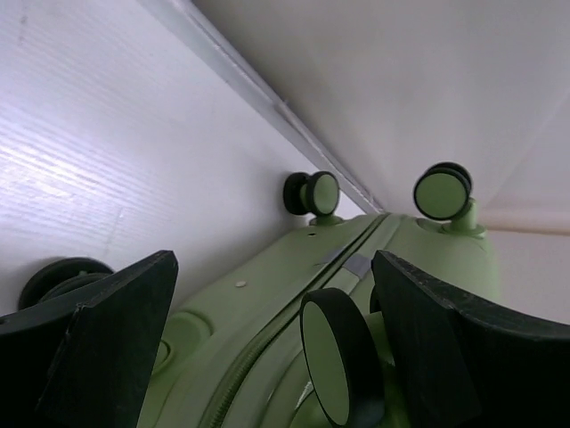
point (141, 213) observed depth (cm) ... 24.8
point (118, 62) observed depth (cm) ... 22.6
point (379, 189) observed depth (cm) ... 67.2
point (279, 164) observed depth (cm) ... 40.6
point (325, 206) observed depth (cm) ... 40.4
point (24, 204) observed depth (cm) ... 18.4
